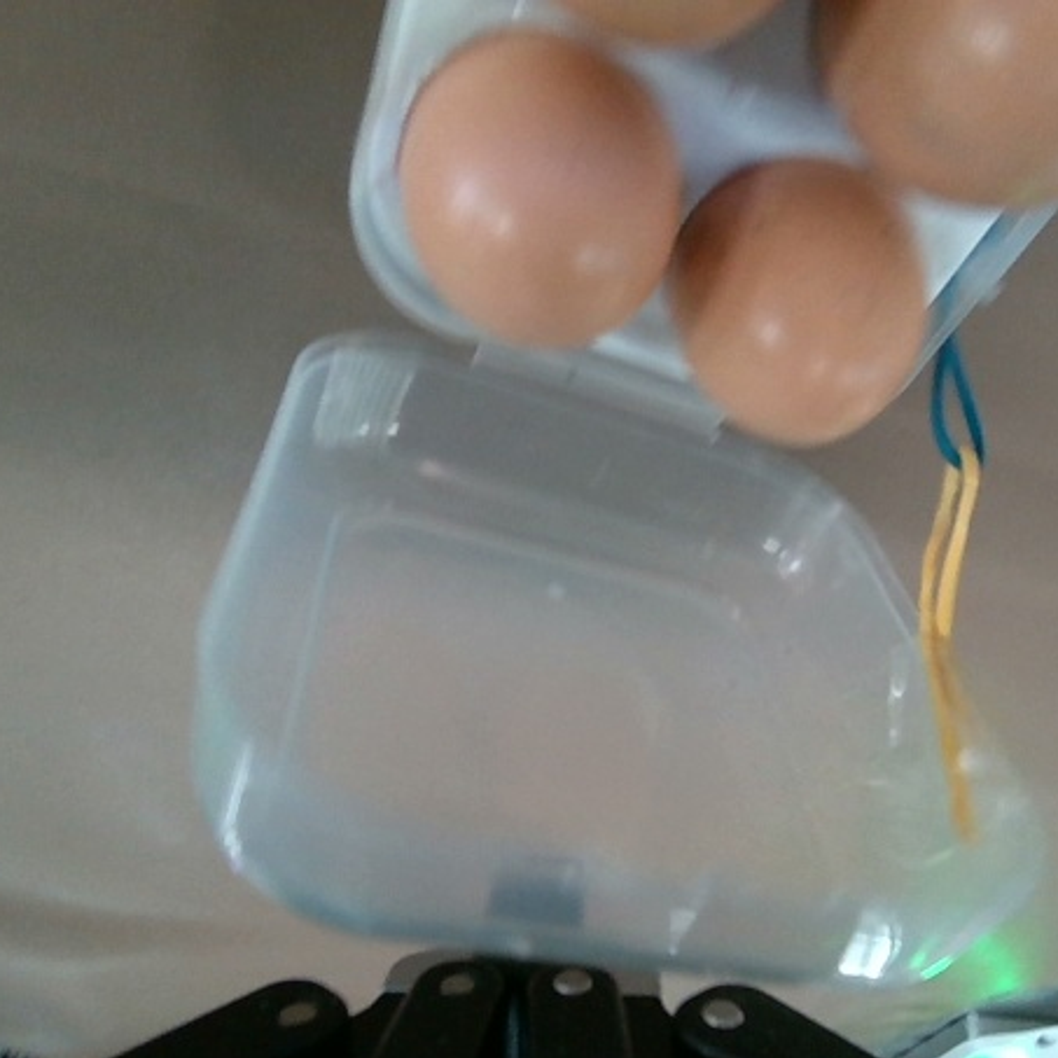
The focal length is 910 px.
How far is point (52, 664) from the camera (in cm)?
29.0
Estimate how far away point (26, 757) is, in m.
0.335
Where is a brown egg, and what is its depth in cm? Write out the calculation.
Position in the image: (536, 150)
Edge pixels: (402, 188), (680, 188)
Apparent span = 680 − 402 = 278 px
Physical span ≈ 3.6 cm
Depth = focal length × physical span / apparent span = 910 × 3.6 / 278 = 11.8 cm
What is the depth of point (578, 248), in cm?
11.6
